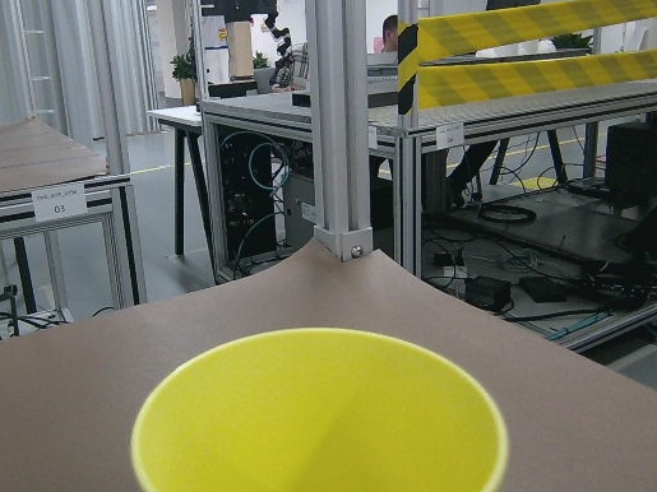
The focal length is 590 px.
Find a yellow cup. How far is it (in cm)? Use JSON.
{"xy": [406, 432], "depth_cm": 20.2}
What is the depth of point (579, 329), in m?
1.803
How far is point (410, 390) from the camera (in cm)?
20.6
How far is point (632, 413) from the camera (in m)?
0.276
